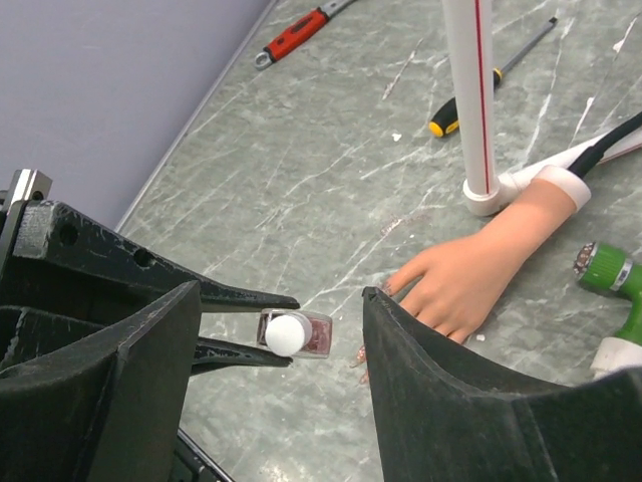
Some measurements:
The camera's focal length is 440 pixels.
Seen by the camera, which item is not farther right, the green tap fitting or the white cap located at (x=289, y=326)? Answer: The white cap
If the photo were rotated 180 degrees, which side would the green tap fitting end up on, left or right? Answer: Left
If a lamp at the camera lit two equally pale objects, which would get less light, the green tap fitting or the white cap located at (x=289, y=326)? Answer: The green tap fitting
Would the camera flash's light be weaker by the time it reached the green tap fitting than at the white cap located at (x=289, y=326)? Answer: Yes
